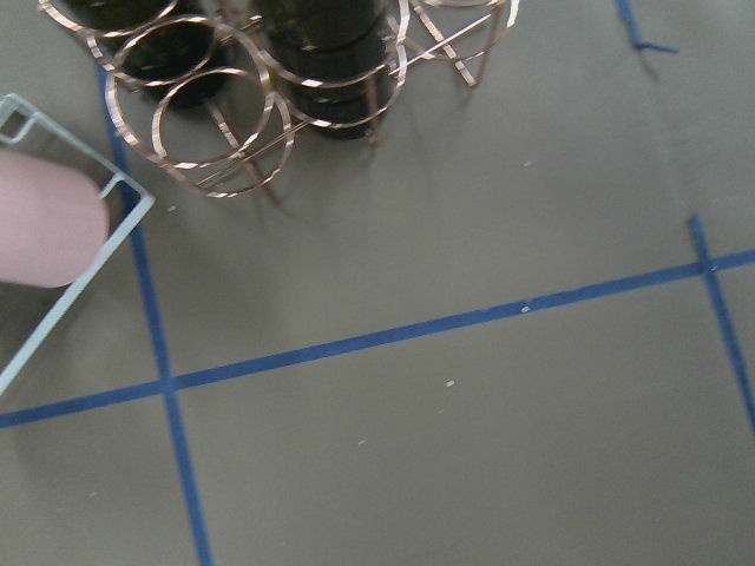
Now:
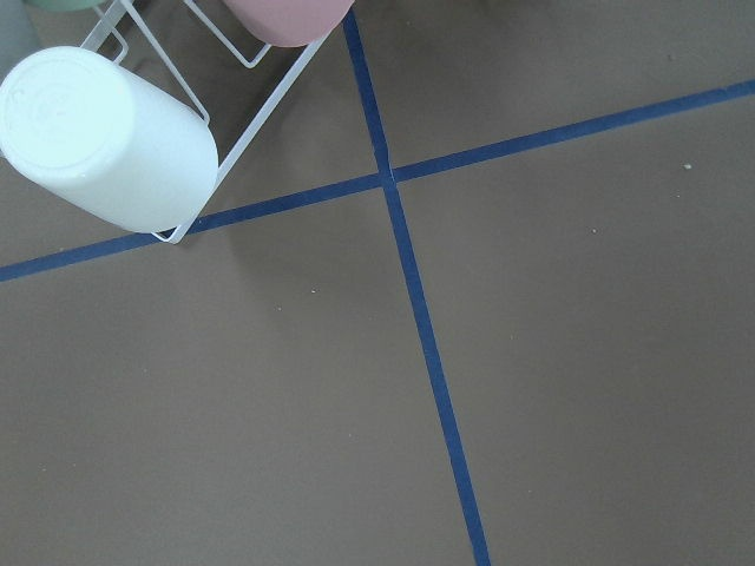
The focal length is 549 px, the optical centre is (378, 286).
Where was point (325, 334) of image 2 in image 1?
[100, 537]
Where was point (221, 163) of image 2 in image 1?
[5, 370]
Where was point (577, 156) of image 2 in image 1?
[346, 369]
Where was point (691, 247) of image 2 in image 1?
[450, 459]
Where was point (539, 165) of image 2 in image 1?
[310, 378]
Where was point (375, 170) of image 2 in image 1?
[156, 378]
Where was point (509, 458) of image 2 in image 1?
out of view
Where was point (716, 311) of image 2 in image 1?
[471, 522]
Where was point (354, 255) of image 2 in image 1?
[131, 460]
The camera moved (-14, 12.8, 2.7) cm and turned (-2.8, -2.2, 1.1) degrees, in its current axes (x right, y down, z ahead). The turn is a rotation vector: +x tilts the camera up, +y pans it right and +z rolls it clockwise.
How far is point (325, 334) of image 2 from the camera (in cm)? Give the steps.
Same point in image 1: (100, 537)
Lens distortion: small
With the camera's turn undone = (100, 537) rotated by (2.8, 2.2, -1.1) degrees = (136, 506)
Shift in x = 136 - 325 = -189 px
Pixels from centre = 136 - 378 = -242 px
Depth = (focal length × move right - pixels from centre × move ahead) / shift = (549 × (-14) - (-242) × 2.7) / (-189) = (-7686 - (-653.4)) / (-189) = -7032.6 / (-189) = 37.2 cm
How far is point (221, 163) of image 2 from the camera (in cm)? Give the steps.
Same point in image 1: (5, 370)
Lens distortion: small
With the camera's turn undone = (5, 370) rotated by (2.8, 2.2, -1.1) degrees = (39, 348)
Shift in y = 348 - 163 = 185 px
Pixels from centre = 348 - 286 = 62 px
Depth = (focal length × move down - pixels from centre × move ahead) / shift = (549 × 12.8 - 62 × 2.7) / 185 = (7027.2 - 167.4) / 185 = 6859.8 / 185 = 37.1 cm
